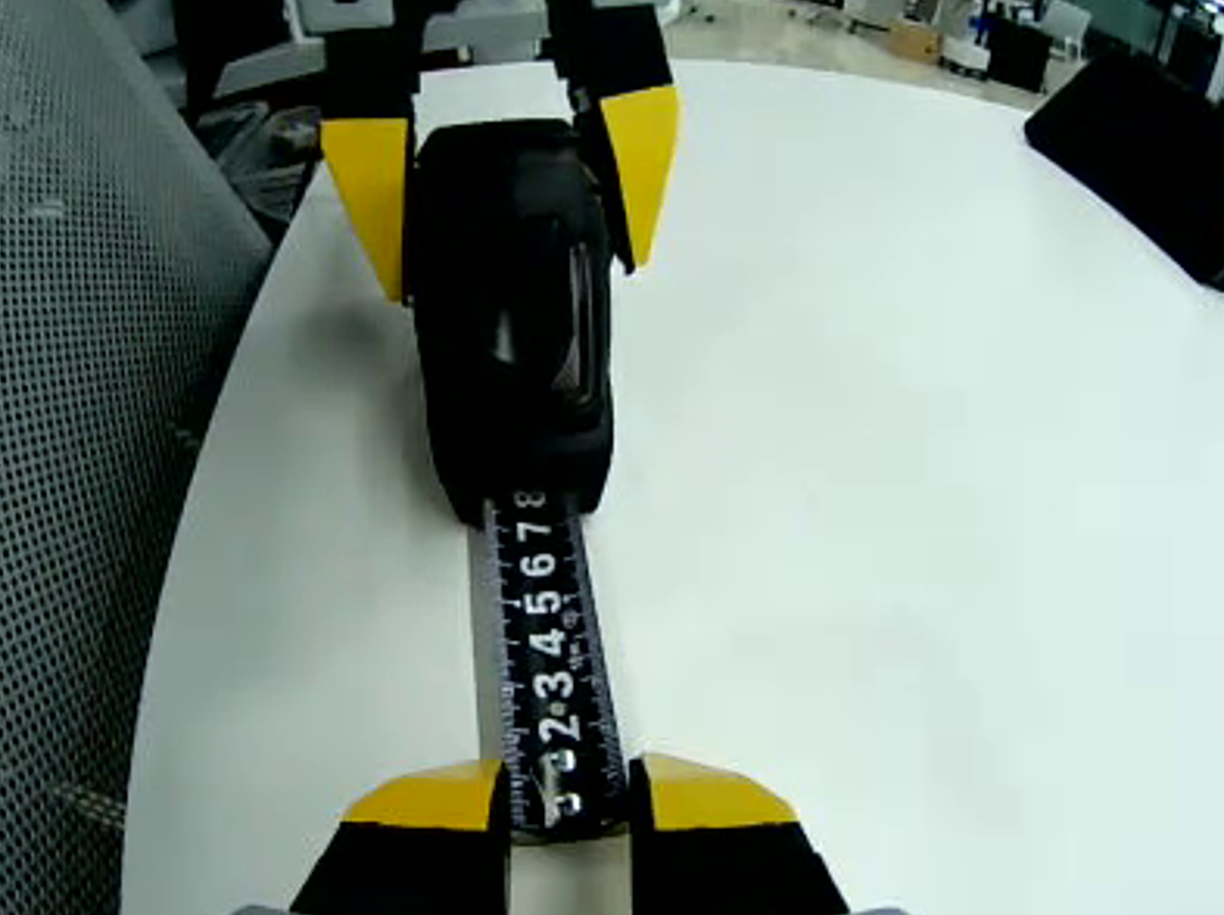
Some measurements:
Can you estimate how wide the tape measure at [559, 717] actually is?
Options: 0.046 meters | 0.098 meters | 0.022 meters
0.022 meters
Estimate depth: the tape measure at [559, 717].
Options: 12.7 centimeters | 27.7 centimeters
12.7 centimeters
